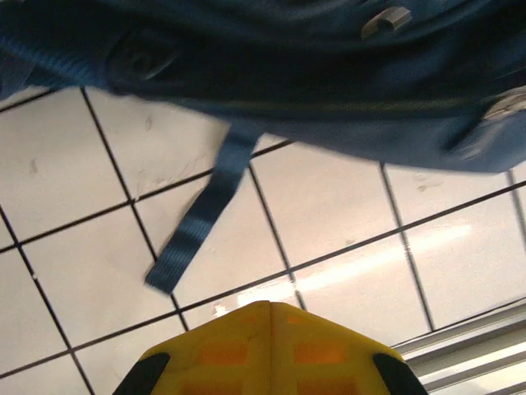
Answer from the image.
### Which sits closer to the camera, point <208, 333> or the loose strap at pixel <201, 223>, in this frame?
point <208, 333>

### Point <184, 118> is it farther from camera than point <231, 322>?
Yes.

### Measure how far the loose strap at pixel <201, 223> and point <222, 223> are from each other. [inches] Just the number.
0.7

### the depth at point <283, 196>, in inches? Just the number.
10.4

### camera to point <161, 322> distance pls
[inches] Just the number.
10.9

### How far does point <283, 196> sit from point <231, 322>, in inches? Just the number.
7.5

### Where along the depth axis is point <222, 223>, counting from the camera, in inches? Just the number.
10.4

